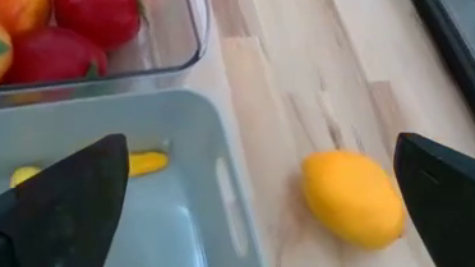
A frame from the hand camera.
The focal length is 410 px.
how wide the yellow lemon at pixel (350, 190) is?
0.053 meters, roughly.
